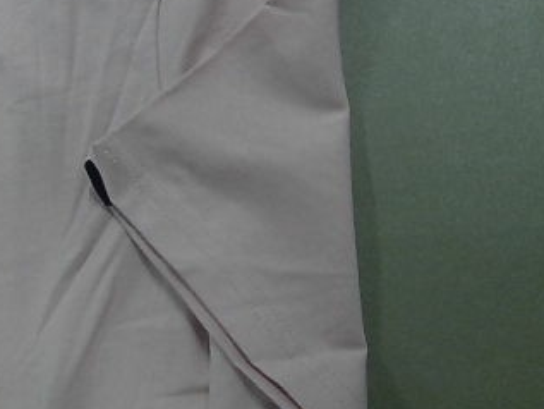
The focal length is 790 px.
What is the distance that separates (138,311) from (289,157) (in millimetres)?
83

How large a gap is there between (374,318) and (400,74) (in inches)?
3.66

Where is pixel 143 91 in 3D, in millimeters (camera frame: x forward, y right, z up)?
(323, -53, 46)

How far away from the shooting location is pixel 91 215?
1.042ft

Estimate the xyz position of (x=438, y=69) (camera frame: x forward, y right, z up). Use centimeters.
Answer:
(30.5, 6.4, 5.2)

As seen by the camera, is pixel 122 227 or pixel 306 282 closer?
pixel 306 282

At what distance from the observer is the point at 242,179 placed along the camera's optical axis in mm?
306

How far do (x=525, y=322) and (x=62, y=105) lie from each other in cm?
19.9

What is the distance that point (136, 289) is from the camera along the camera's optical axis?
0.309 metres

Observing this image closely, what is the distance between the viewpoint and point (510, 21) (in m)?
0.304

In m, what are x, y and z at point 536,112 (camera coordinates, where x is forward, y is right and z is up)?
(0.296, 0.097, 0.034)

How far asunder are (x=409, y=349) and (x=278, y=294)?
49mm

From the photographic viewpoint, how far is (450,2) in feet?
1.016

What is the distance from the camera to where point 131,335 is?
0.305m

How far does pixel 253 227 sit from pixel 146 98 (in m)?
0.072

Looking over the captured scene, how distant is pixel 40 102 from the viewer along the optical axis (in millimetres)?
331

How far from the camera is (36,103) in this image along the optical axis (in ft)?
1.087

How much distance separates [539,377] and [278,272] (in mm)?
94

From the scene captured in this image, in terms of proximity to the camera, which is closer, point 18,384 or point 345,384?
point 345,384

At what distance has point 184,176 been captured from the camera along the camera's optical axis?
0.309m

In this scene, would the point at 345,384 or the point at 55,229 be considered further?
the point at 55,229
